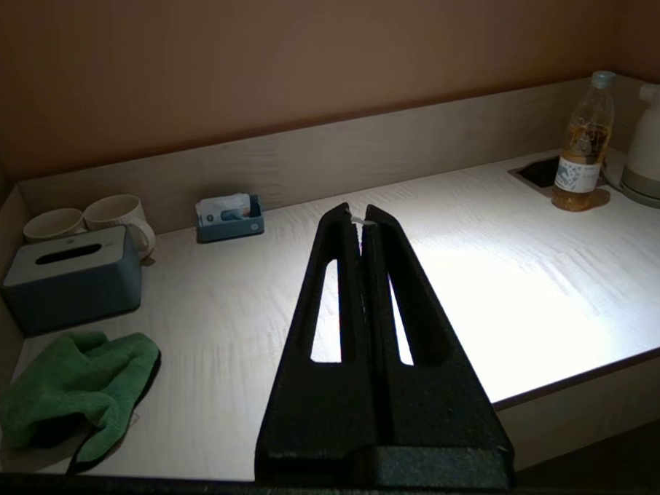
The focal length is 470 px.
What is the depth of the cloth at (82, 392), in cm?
52.0
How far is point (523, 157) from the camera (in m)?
1.022
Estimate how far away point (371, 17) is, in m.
0.806
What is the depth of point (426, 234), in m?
0.805
